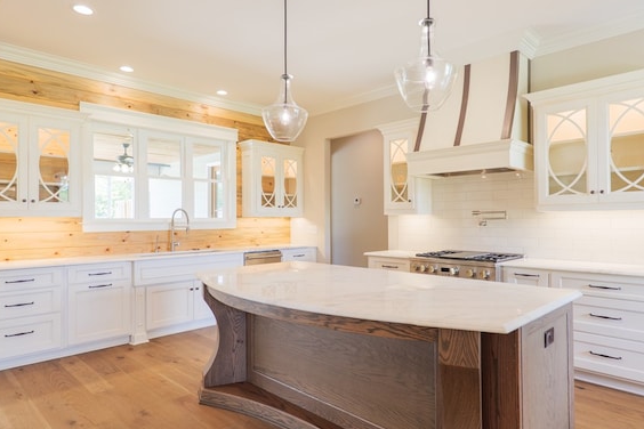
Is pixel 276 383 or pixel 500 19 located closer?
pixel 276 383

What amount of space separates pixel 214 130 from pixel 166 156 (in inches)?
27.7

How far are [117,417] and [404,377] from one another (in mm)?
1921

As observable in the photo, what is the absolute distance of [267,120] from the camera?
10.0ft

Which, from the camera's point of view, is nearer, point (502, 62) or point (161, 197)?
point (502, 62)

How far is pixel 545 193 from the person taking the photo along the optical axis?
11.4 ft

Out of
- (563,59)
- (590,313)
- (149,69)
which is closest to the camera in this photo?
(590,313)

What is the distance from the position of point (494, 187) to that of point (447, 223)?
25.5 inches

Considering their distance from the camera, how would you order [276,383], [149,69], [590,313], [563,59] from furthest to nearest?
1. [149,69]
2. [563,59]
3. [590,313]
4. [276,383]

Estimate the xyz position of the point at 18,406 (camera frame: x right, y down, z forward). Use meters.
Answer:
(-2.02, 1.28, 2.83)

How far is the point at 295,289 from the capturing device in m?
2.17

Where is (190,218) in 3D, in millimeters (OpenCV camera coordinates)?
(-1586, 49, 5067)

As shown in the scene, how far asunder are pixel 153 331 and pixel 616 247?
440 centimetres

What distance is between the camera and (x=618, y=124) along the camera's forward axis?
3.12 m

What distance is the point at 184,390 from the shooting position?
3.06 meters

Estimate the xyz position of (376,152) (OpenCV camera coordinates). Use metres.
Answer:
(0.73, -0.83, 5.55)

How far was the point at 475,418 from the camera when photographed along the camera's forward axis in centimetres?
155

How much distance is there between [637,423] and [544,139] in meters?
2.17

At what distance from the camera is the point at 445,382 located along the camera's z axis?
61.8 inches

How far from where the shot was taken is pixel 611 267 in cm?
312

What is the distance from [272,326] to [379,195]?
3.17m

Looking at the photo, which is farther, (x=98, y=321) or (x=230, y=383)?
(x=98, y=321)

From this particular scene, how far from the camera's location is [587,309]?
3064mm
